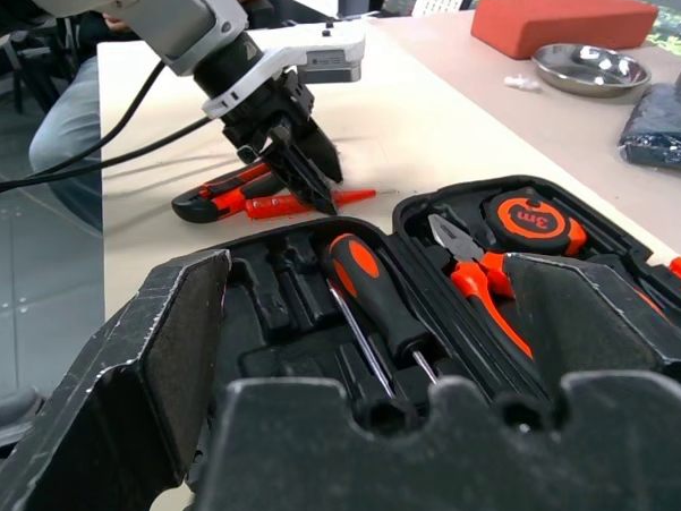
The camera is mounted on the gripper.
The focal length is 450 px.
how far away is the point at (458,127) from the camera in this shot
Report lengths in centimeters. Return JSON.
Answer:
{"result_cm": 44.1}
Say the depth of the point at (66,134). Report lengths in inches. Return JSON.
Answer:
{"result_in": 38.3}
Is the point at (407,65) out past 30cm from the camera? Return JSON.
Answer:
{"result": true}
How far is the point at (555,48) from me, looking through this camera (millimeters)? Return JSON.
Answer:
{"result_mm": 569}
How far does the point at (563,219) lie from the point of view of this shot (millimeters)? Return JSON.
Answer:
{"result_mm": 298}
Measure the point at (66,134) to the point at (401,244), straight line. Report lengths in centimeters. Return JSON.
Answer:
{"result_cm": 97.7}
